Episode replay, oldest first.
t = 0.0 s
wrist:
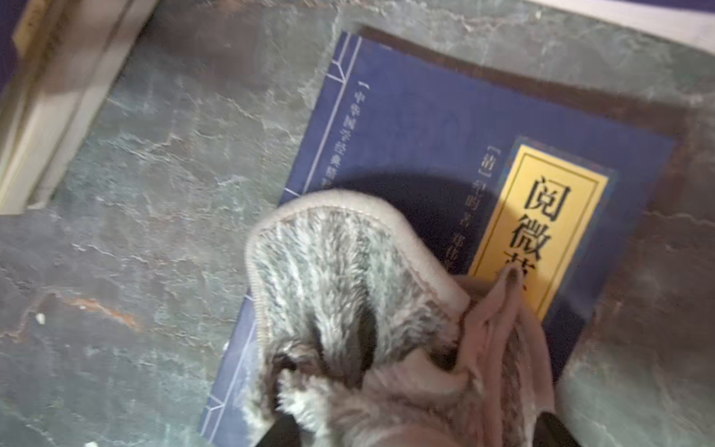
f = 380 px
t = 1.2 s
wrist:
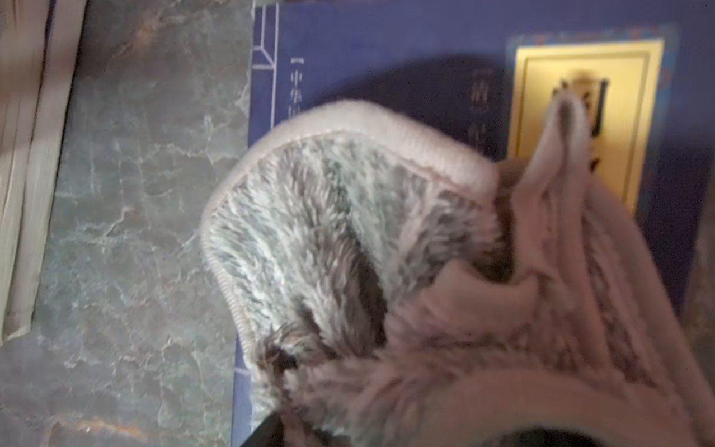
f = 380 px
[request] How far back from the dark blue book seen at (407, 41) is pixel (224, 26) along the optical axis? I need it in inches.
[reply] 1.9
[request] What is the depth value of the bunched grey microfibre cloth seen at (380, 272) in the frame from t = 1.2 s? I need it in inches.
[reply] 3.5
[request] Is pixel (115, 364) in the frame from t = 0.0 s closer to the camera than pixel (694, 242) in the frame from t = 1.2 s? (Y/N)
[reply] N
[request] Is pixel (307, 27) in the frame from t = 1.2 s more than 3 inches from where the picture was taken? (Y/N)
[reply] Y
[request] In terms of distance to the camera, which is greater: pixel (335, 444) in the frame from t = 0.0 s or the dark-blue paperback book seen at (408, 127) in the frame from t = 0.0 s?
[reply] dark-blue paperback book seen at (408, 127) in the frame from t = 0.0 s
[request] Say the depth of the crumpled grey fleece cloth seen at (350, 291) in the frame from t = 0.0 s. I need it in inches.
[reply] 5.7
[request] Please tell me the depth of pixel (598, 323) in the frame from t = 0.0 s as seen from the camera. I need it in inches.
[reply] 5.0
